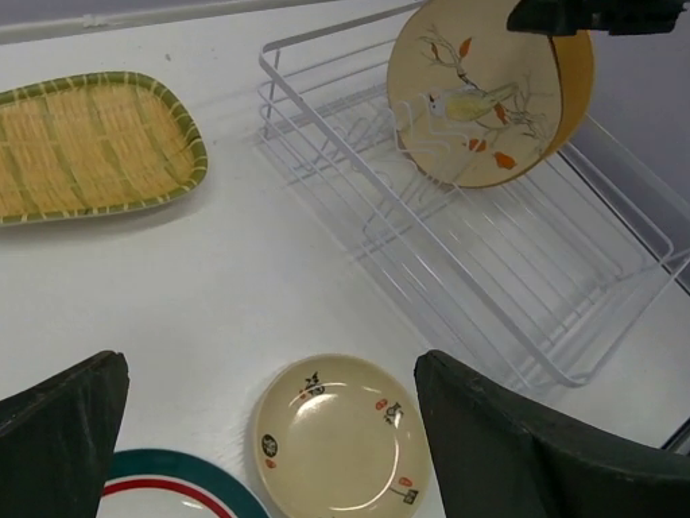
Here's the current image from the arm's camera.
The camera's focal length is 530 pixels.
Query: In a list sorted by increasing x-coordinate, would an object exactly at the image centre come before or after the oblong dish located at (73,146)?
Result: After
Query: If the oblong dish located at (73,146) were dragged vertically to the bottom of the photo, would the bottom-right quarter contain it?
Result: No
